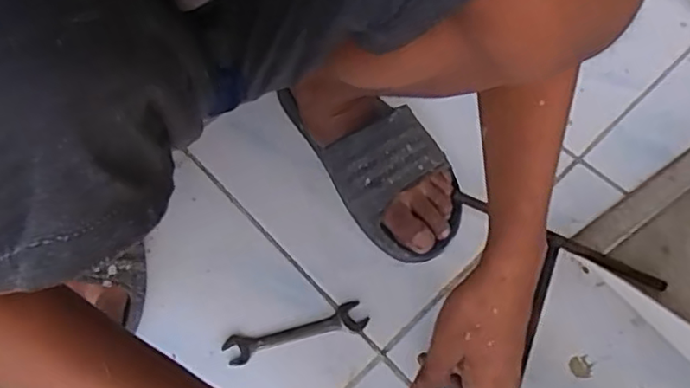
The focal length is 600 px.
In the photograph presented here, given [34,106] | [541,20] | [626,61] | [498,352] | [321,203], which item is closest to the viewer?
[34,106]

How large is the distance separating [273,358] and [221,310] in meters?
0.07

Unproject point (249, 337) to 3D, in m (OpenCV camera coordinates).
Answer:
(-0.088, 0.129, 0.542)

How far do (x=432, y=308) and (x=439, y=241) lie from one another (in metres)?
0.06

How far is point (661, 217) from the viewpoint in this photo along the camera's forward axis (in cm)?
62.6

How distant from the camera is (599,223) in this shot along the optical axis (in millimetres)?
619

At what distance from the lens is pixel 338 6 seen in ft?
0.96

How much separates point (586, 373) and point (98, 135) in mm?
501

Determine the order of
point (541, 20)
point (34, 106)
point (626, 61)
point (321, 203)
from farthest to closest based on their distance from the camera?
point (626, 61) → point (321, 203) → point (541, 20) → point (34, 106)

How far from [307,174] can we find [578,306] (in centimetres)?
28.1

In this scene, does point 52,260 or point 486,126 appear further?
point 486,126

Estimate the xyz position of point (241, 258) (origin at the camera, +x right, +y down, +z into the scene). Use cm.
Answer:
(-10.2, 6.3, 57.8)

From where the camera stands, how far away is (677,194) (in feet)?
2.11

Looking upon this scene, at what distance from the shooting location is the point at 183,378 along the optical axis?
1.141 ft

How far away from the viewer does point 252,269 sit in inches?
22.58

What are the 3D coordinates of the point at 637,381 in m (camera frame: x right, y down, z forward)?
(0.243, 0.157, 0.561)

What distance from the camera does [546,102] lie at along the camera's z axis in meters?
0.43

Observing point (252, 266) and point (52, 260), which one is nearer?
point (52, 260)

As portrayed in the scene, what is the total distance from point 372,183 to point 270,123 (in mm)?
150

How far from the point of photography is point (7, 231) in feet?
0.59

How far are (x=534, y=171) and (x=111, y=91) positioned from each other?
1.078 ft

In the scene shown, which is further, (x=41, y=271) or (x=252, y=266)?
(x=252, y=266)

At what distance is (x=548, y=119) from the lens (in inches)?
17.18
